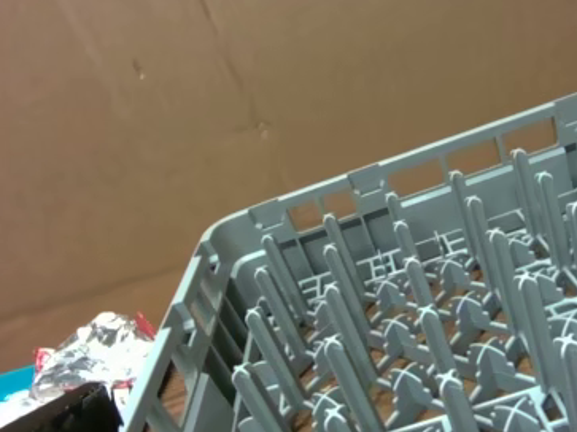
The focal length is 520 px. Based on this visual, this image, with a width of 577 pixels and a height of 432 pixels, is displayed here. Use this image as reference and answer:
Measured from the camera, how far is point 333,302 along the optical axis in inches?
12.68

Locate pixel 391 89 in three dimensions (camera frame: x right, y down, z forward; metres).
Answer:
(0.115, -0.139, 0.561)

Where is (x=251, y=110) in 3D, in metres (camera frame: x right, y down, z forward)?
(-0.039, -0.119, 0.595)

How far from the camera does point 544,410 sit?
0.859 ft

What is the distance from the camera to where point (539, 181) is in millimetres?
369

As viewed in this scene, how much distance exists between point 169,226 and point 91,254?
0.118 meters

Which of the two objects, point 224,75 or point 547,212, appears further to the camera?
point 224,75

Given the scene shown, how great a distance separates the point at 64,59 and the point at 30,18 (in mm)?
50

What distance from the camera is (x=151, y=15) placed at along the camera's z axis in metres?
0.571

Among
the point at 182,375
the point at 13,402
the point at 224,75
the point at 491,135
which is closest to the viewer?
the point at 182,375

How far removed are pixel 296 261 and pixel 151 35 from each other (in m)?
0.301

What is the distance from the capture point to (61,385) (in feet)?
1.521

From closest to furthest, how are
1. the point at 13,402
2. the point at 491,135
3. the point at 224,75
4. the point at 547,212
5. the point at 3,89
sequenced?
the point at 547,212, the point at 491,135, the point at 13,402, the point at 224,75, the point at 3,89

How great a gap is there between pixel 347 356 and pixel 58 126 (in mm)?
507

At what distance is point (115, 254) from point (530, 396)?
56.2 cm

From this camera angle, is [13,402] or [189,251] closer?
[13,402]

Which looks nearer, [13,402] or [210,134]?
[13,402]

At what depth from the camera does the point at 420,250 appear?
44.9 centimetres

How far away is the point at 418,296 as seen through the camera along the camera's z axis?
0.371 metres

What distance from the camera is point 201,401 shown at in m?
0.332

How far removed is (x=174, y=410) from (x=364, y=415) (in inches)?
5.02

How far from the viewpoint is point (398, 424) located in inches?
11.72

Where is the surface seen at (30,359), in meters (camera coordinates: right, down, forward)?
(-0.298, 0.169, 0.643)
